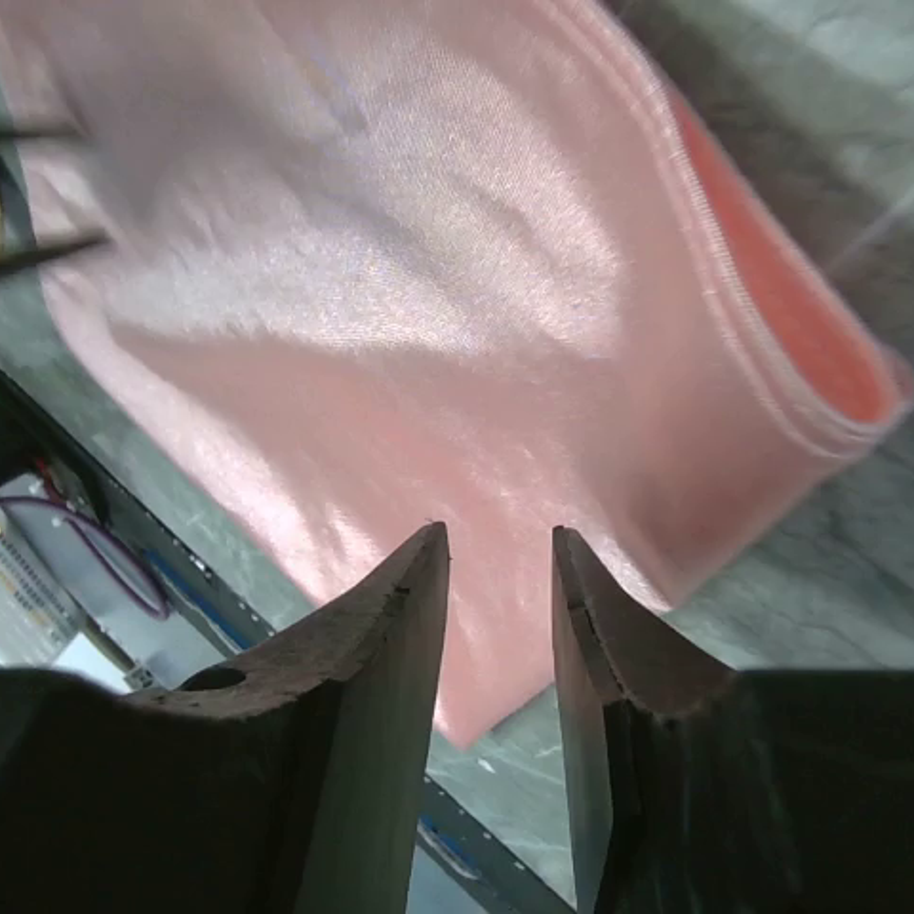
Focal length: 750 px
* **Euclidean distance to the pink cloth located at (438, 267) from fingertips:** 5.9 cm
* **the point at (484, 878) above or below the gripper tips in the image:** below
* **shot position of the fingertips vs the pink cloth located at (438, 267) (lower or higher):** lower
